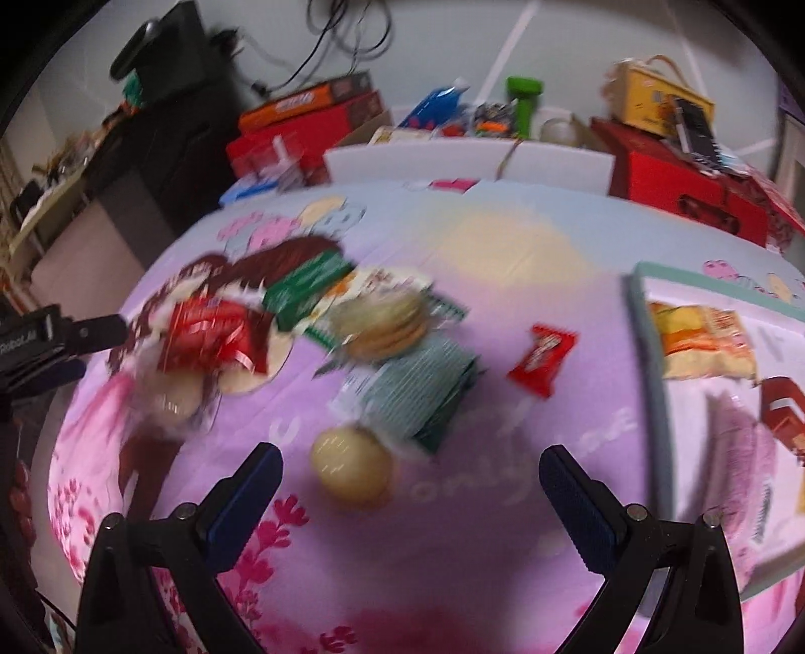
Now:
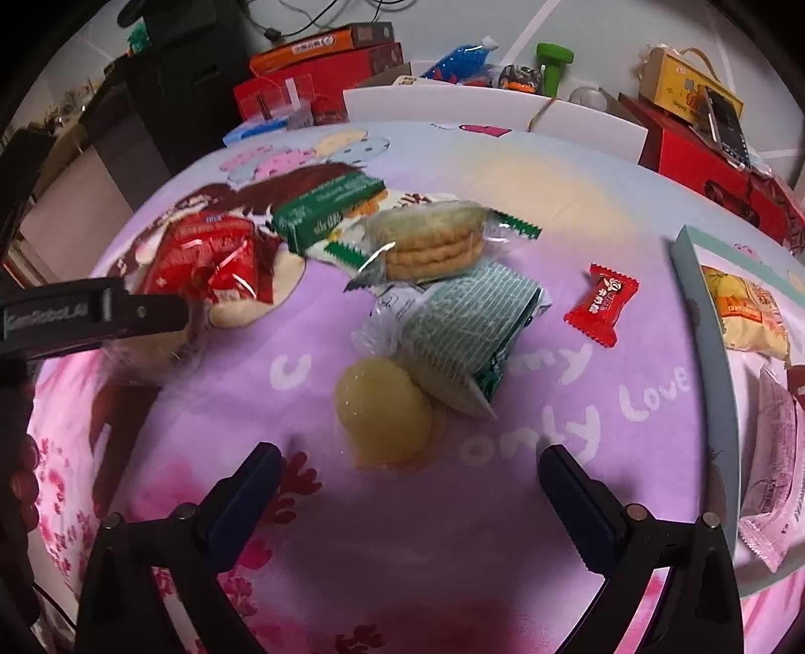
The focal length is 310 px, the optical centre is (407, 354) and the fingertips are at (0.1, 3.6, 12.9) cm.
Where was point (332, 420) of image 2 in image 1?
[317, 470]
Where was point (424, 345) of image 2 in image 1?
[376, 414]
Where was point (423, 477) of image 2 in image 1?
[384, 512]
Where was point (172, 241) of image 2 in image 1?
[182, 321]
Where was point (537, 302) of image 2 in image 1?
[472, 370]
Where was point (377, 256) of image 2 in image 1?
[337, 347]
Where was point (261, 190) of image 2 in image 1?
[254, 263]
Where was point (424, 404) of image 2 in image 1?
[383, 457]
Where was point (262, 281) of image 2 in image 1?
[258, 356]
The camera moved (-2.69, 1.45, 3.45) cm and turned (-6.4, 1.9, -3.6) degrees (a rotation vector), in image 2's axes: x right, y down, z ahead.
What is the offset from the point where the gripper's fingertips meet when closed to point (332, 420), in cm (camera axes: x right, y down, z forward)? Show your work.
In image 1: (317, 470)
Lens distortion: too large to triangulate
Estimated depth ~ 12.6 cm
Right of the camera = (x - centre x) * depth / focal length = (332 - 407) * 12.6 / 310 = -3.0 cm
Down from the camera = (y - centre y) * depth / focal length = (420 - 354) * 12.6 / 310 = 2.7 cm
From the fingertips = (right, down, depth) - fingertips = (-3.0, 2.7, 12.6) - (0.1, 3.6, 12.9) = (-3.1, -0.9, -0.3) cm
If I closed now, would that point be between the fingertips? maybe
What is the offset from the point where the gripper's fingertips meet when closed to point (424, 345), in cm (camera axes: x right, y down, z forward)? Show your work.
In image 1: (376, 414)
Lens distortion: small
Without the rotation = (376, 414) rotated by (6.4, -1.9, 3.6) degrees = (364, 377)
Parallax in x = 364 - 424 = -60 px
Pixels from centre = 364 - 407 = -43 px
Depth = (focal length * move right - pixels from centre * move ahead) / parallax = (310 * (-2.69) - (-43) * 3.45) / (-60) = (-833.9 - (-148.35)) / (-60) = -685.55 / (-60) = 11.4 cm
Right of the camera = (x - centre x) * depth / focal length = (424 - 407) * 11.4 / 310 = 0.6 cm
Down from the camera = (y - centre y) * depth / focal length = (345 - 354) * 11.4 / 310 = -0.3 cm
From the fingertips = (right, down, depth) - fingertips = (0.6, -0.3, 11.4) - (0.1, 3.6, 12.9) = (0.5, -3.9, -1.5) cm
If I closed now, would that point be between the fingertips? no
